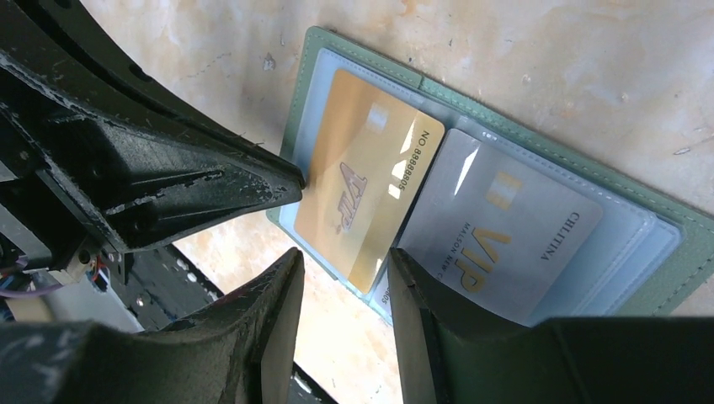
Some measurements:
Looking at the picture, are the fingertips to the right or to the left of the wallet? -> left
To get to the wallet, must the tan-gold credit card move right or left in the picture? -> right
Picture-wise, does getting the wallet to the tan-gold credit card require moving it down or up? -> up
